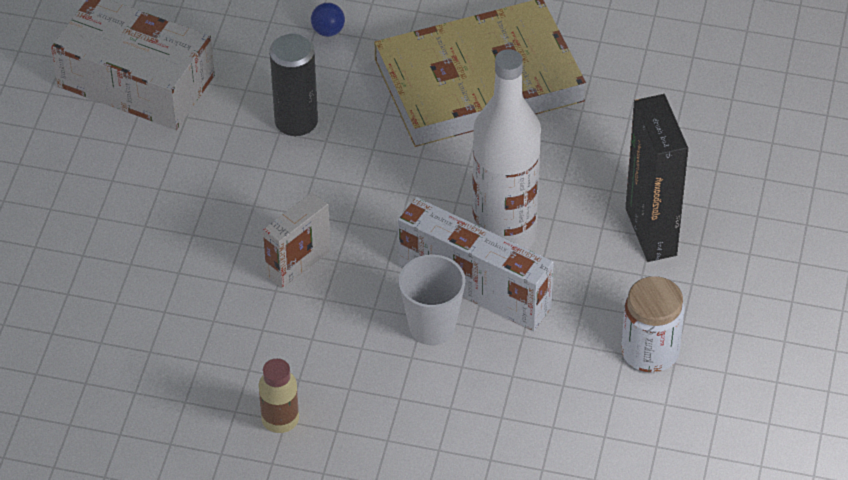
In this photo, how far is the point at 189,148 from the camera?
11.045ft

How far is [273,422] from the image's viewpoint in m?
3.090

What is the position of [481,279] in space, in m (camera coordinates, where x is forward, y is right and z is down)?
(3.174, 0.065, 0.045)

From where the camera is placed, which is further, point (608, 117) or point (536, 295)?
point (608, 117)

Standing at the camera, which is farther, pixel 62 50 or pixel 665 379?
pixel 62 50

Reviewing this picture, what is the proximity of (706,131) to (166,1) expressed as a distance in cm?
70.3

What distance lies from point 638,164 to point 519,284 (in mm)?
202

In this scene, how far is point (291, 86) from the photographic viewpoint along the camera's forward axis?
129.95 inches

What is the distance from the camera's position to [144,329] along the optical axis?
319.7 cm

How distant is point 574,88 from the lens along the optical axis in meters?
3.387

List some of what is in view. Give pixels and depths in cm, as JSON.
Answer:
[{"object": "box", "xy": [656, 177], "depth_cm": 313.2}, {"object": "bottle", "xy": [278, 397], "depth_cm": 305.4}]

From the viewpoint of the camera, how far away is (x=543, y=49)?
11.212ft

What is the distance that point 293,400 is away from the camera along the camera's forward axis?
3072 mm

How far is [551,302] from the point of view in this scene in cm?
320.2

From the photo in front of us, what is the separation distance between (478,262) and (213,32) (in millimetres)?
545

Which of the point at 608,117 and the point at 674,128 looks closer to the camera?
the point at 674,128

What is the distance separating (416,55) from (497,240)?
13.80 inches

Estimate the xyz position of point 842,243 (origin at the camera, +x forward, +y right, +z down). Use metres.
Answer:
(3.269, 0.491, 0.004)
